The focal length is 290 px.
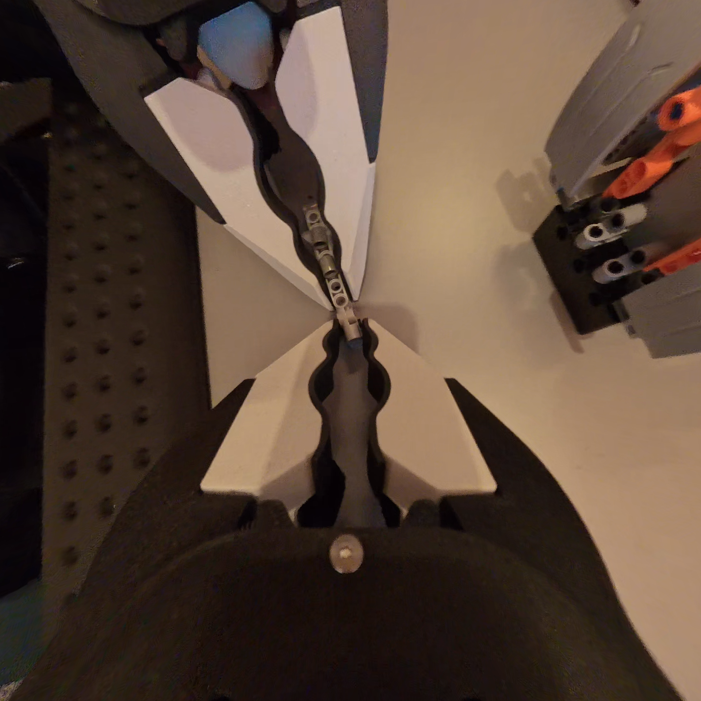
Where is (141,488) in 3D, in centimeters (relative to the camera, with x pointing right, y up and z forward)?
(-4.4, -2.9, 6.3)

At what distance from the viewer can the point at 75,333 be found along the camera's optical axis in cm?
17.3

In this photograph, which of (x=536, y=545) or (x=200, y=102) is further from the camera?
(x=200, y=102)

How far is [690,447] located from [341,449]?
0.15 meters

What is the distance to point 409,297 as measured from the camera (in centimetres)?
16.0

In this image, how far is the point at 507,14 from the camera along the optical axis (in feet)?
0.57

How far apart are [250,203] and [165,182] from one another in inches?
4.63

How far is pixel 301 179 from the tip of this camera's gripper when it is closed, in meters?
0.10

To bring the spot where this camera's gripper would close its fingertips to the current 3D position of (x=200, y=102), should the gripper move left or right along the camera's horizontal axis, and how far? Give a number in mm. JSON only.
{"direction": "left", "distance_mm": 48}

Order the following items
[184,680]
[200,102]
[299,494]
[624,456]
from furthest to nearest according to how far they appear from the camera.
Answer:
1. [624,456]
2. [200,102]
3. [299,494]
4. [184,680]

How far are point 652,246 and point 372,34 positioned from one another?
117 millimetres

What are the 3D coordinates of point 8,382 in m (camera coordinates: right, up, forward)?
(-0.209, -0.020, 0.180)

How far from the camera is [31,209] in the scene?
0.661ft

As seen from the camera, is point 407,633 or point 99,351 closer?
point 407,633

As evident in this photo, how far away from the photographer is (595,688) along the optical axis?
3.7 cm

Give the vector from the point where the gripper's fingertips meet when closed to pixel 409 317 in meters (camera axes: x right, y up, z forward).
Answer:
(0.031, 0.003, 0.006)

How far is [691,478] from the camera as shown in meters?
0.12

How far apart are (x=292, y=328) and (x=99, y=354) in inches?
4.37

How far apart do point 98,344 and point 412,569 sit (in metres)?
0.20

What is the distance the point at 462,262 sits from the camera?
0.16m

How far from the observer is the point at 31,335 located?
19.1 cm

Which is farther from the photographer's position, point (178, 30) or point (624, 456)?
point (624, 456)

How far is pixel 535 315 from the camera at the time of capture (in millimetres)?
146

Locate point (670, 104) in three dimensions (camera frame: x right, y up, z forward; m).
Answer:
(0.082, 0.063, 0.075)

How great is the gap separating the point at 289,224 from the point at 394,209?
0.255ft

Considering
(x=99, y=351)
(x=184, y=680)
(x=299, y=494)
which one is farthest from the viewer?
(x=99, y=351)

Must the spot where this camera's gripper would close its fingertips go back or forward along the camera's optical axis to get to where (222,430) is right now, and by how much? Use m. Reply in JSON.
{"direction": "back", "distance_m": 0.076}
